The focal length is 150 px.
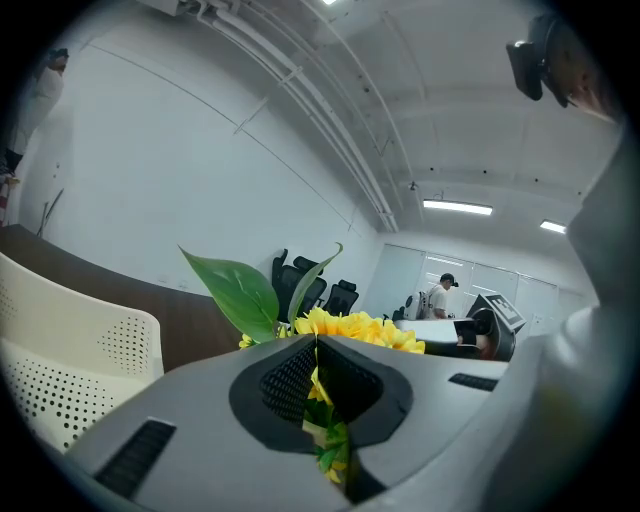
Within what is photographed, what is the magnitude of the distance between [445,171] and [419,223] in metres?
1.377

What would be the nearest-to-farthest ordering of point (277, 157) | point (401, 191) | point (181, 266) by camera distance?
point (181, 266)
point (277, 157)
point (401, 191)

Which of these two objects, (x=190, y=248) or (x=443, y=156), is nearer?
(x=190, y=248)

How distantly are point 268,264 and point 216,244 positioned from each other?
0.676m

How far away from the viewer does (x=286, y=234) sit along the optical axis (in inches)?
77.86

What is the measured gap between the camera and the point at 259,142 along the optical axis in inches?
56.41

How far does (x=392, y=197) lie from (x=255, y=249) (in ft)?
11.366

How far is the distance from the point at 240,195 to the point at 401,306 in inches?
137.45

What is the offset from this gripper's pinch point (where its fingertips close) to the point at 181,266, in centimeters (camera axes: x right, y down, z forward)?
(-136.8, 5.0, 107.7)

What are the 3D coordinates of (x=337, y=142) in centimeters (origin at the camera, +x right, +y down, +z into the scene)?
(24.1, -149.8, 170.7)

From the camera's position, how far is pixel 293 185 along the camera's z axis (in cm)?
188.8

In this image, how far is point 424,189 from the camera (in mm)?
2783

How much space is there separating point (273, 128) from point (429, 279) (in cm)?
385.9

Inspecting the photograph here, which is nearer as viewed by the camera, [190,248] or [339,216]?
[190,248]

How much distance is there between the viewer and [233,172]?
134.7 centimetres

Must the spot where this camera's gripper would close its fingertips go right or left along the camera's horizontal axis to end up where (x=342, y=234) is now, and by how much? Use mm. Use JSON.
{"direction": "right", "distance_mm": 430}

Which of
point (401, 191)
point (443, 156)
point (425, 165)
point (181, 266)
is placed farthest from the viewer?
point (401, 191)

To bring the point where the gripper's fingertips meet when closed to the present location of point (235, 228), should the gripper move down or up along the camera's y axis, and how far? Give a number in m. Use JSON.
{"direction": "up", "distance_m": 0.354}

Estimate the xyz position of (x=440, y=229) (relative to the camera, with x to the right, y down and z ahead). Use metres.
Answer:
(2.844, -0.624, 2.961)

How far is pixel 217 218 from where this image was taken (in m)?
1.355

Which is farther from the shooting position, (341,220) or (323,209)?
(341,220)

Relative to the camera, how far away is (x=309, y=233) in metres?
2.244

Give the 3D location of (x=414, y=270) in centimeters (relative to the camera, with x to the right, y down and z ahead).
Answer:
(216.1, 32.9, 308.8)

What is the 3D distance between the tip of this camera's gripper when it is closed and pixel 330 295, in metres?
2.556

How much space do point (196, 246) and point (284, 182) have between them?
1.263 metres

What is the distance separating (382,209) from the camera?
293.4cm

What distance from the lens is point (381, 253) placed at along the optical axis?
3683 mm
